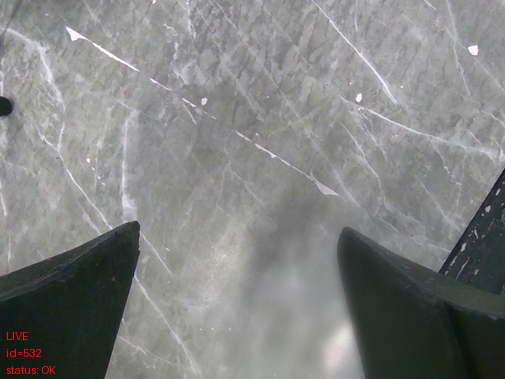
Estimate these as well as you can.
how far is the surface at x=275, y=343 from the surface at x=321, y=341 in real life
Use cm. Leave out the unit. 3.9
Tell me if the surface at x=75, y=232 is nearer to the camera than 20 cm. no
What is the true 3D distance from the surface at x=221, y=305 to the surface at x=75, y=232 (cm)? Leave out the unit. 15.8
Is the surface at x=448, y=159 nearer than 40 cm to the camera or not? yes
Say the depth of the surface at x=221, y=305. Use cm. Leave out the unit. 30.0
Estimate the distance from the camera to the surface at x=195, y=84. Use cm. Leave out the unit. 32.8
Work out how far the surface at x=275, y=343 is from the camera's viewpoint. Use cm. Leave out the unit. 29.0
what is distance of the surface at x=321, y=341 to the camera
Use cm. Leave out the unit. 28.6
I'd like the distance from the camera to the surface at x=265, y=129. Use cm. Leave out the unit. 31.4
